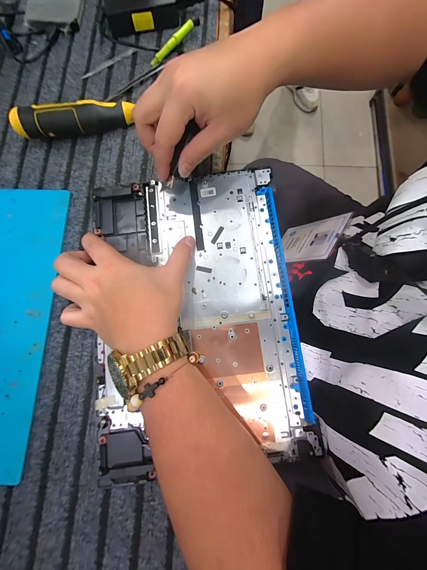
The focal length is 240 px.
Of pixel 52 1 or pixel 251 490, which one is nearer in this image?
pixel 251 490

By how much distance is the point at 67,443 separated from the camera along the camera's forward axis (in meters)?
0.267

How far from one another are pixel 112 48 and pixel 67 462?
579 millimetres

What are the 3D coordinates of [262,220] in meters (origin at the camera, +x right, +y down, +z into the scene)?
(0.063, -0.084, 0.308)

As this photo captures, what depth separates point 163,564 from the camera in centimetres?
24.4

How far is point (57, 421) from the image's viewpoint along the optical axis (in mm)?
273

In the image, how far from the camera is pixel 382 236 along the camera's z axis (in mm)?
253

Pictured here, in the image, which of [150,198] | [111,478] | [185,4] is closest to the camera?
[111,478]

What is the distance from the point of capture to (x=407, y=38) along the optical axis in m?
0.240

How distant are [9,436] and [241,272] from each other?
322 millimetres

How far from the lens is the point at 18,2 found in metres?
0.404

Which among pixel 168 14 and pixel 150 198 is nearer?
pixel 150 198

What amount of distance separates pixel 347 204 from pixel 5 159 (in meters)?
0.602

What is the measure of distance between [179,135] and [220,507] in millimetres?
325

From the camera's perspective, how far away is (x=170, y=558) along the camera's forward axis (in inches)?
9.67

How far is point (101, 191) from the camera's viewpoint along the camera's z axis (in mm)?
318

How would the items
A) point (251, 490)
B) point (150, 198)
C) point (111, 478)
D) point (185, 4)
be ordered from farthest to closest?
point (185, 4) > point (150, 198) > point (111, 478) > point (251, 490)

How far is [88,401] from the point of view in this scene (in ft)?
0.904

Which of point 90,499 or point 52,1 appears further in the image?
point 52,1

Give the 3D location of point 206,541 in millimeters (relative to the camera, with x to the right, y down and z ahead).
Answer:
(-5, 186, 173)

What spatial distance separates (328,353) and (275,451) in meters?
0.129

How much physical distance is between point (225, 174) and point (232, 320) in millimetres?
195

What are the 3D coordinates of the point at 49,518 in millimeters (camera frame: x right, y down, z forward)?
(-177, 251, 257)
